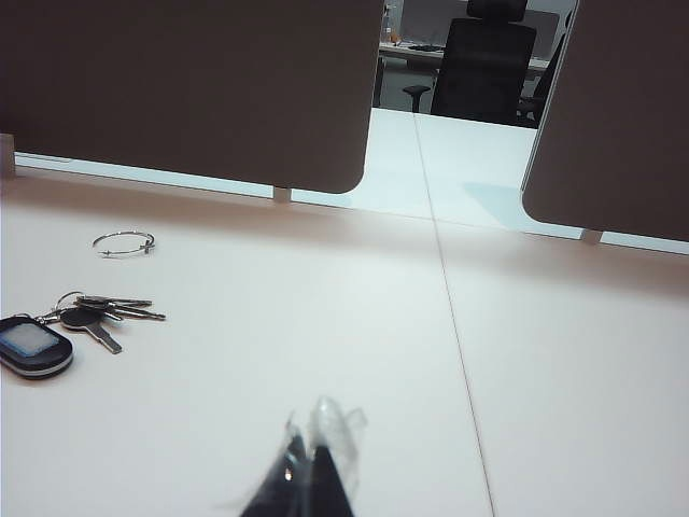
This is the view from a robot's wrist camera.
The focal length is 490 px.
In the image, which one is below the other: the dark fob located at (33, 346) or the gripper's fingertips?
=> the gripper's fingertips
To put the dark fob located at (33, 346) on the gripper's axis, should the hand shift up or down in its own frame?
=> down
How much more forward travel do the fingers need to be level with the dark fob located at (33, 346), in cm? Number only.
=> 19.6
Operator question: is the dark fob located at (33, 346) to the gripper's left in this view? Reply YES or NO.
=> YES
